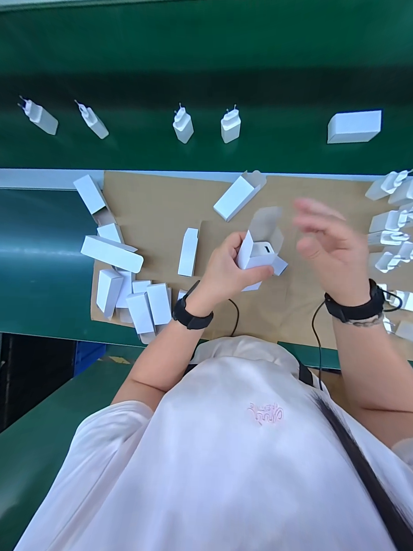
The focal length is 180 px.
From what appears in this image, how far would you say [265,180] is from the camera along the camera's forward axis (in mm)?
434

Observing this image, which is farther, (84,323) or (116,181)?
(84,323)

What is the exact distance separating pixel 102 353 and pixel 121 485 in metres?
1.289

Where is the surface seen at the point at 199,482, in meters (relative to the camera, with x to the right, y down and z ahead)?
(-0.006, 0.160, 0.144)

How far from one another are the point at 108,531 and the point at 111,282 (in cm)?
35.0

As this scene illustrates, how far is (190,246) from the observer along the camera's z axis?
1.367 ft

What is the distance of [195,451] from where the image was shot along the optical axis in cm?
16.0

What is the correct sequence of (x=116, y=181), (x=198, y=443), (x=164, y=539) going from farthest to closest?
(x=116, y=181) → (x=198, y=443) → (x=164, y=539)

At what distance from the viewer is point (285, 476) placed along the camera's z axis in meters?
0.150

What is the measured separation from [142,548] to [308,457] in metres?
0.133

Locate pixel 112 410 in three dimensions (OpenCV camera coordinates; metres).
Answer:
(-0.117, 0.167, 0.228)

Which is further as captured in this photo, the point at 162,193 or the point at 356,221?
the point at 162,193

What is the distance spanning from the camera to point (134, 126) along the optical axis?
812 mm

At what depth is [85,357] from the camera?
42.14 inches

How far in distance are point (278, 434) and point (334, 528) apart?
0.057 metres

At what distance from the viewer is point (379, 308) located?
0.217m

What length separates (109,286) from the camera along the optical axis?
40.3 centimetres

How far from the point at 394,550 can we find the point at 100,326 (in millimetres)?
936

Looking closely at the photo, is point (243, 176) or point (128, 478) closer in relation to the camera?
point (128, 478)

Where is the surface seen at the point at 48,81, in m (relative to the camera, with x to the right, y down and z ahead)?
(-0.541, -0.664, 0.634)

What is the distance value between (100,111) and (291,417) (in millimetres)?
1092

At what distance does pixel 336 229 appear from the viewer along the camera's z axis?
0.195 m

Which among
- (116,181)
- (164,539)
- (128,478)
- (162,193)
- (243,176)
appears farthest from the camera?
(162,193)
